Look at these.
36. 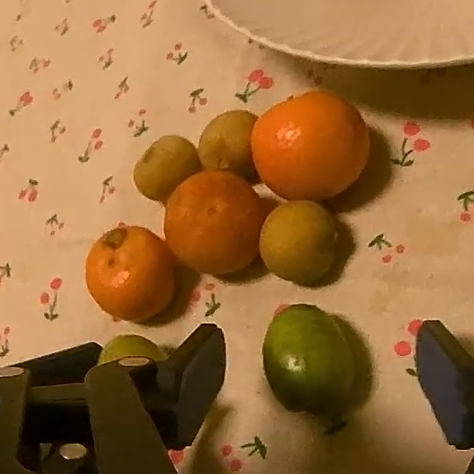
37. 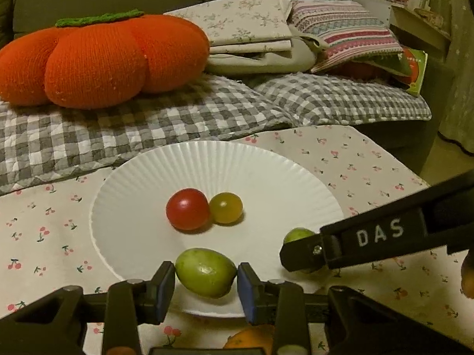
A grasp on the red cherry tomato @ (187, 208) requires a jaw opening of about 3.8cm.
